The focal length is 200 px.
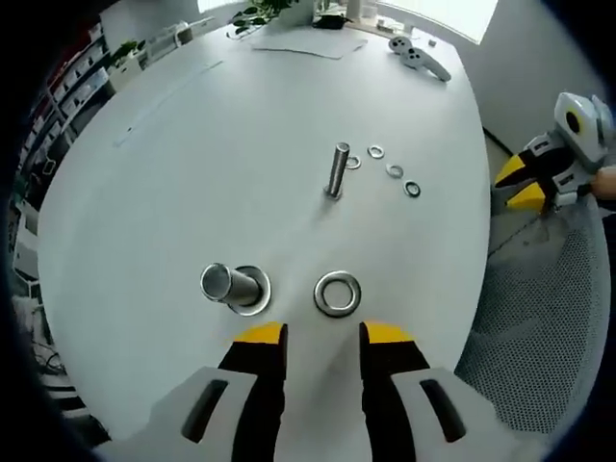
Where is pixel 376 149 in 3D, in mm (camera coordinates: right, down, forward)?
(64, -94, 207)

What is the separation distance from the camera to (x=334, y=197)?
0.589 feet

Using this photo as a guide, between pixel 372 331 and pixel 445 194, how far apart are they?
180mm

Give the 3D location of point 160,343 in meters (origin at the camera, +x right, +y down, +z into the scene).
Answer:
(-0.147, 0.101, 0.124)

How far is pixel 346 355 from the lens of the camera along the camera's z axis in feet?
0.449

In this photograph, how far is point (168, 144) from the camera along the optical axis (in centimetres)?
20.1

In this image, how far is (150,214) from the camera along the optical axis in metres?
0.166

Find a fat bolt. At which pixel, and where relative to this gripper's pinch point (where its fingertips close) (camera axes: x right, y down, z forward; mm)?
(231, 285), offset (-38, -27, -38)

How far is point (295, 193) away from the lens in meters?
0.181

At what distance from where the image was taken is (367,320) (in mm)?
147

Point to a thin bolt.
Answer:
(338,169)

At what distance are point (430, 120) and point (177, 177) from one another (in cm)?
35.3

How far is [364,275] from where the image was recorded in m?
0.159

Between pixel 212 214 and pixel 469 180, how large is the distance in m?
0.301

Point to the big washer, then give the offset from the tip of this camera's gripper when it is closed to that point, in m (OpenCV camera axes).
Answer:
(338,294), offset (0.017, -0.004, 0.029)

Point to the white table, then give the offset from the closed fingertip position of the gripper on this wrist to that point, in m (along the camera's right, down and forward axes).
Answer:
[192, 135], offset (-0.163, -0.180, 0.082)

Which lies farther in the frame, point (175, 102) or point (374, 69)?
point (374, 69)

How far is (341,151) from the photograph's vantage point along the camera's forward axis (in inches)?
4.89

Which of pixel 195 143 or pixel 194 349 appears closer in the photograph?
pixel 194 349

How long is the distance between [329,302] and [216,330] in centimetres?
9.6

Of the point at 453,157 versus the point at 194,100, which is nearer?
the point at 453,157
